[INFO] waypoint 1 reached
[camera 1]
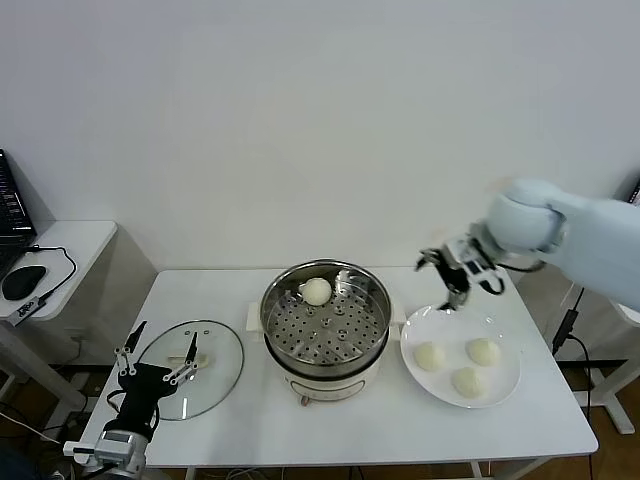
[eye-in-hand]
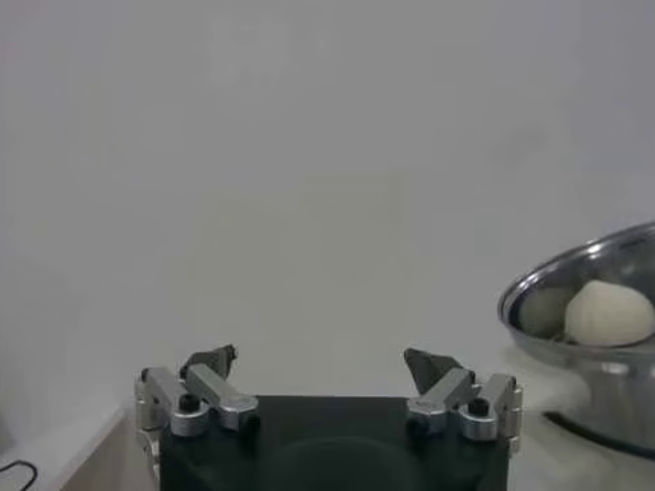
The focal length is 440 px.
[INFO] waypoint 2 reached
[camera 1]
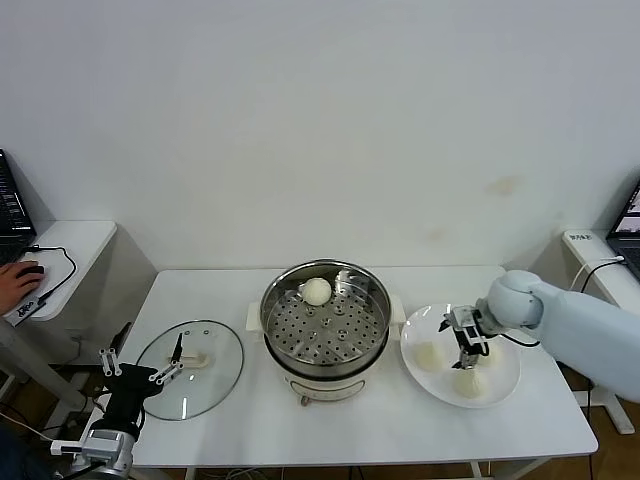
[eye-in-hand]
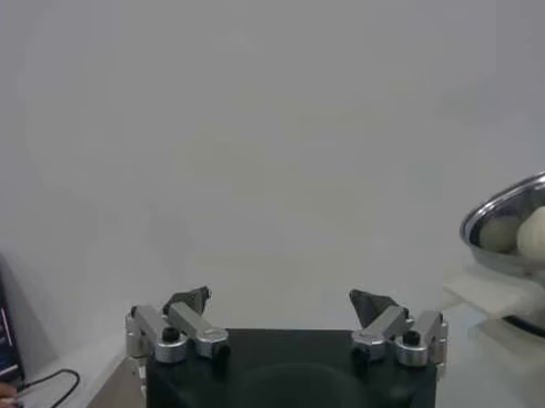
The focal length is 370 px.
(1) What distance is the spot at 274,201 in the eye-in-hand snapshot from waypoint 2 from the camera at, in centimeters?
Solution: 67.9 centimetres
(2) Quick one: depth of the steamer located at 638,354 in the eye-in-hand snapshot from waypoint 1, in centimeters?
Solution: 27.7 centimetres
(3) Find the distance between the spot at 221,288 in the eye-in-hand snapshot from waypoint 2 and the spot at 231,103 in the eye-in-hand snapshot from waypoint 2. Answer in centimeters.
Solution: 34.6 centimetres
